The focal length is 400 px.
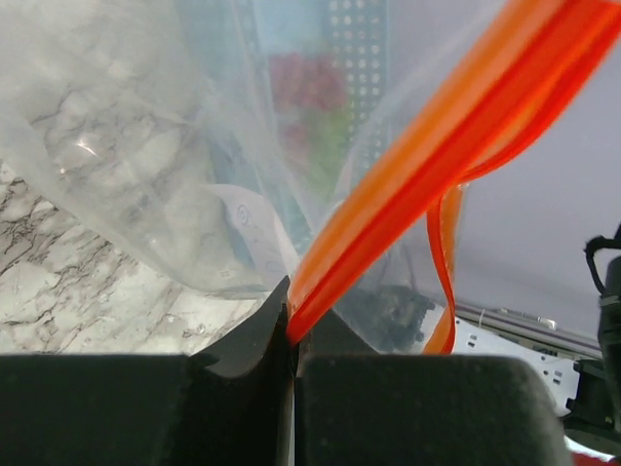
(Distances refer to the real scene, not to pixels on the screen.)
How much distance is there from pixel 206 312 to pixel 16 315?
170 mm

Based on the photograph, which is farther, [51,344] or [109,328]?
[109,328]

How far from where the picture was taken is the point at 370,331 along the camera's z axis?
556mm

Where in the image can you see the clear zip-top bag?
(141, 136)

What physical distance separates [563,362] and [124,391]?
1.911ft

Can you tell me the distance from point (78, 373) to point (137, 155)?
29.7 cm

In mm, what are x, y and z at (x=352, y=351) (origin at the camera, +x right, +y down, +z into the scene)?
(8, 23, 79)

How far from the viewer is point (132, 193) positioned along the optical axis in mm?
305

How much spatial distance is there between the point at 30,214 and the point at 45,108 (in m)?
0.065

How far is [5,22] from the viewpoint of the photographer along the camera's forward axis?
21.9 centimetres

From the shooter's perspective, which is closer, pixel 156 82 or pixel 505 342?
pixel 156 82

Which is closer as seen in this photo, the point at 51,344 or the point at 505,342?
the point at 51,344

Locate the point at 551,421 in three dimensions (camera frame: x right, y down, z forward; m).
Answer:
(0.019, 0.015, 0.030)

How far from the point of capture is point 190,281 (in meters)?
0.374

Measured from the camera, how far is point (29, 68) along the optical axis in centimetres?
23.2

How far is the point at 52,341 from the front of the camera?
0.277 m

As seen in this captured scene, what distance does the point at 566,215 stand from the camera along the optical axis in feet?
2.158

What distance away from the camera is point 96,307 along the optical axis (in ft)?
0.984
